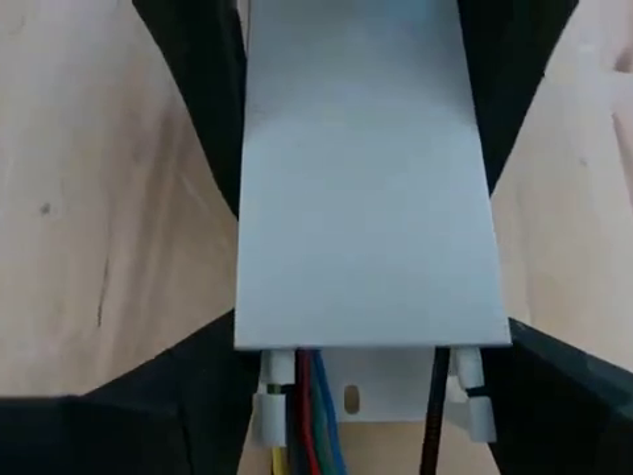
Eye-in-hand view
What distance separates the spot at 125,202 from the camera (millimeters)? 134
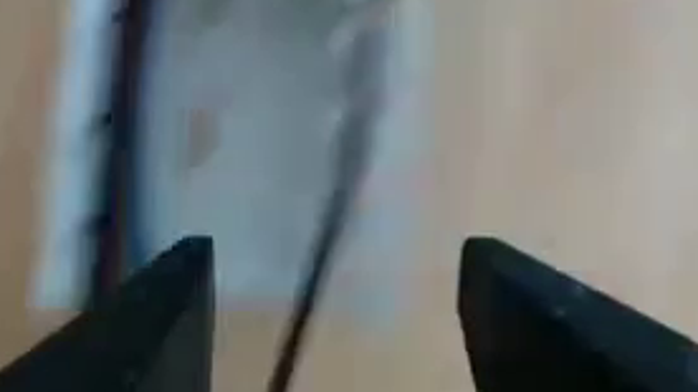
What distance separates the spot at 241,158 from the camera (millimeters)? 159
